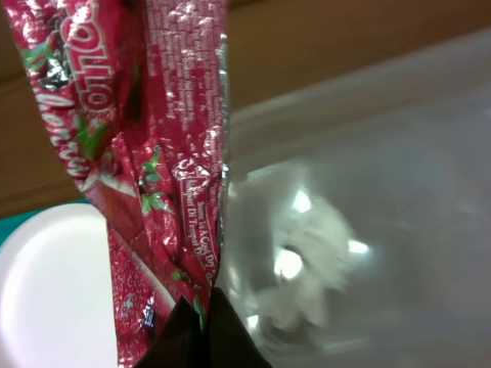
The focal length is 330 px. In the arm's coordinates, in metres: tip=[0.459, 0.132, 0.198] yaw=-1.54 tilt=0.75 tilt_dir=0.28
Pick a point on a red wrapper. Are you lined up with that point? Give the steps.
Red wrapper: pixel (122, 56)
Spot straight below the gripper: (254, 290)
Error right in the image ~ -0.012 m
Error up in the image ~ 0.058 m
Image right, in the arm's axes = (cos(yaw), sin(yaw)) = (cos(-1.54), sin(-1.54)) = (0.031, -1.000)
Image up, in the arm's axes = (-sin(yaw), cos(yaw)) = (1.000, 0.031)
Move = error right * image right + error up * image up = -0.012 * (0.031, -1.000) + 0.058 * (1.000, 0.031) = (0.058, 0.014) m
Goal = tip + move = (0.459, 0.132) + (0.058, 0.014) = (0.517, 0.146) m
Length of the move = sqrt(0.058**2 + 0.014**2) = 0.060 m
Lined up (within 0.02 m)? 0.060 >= 0.02, so no
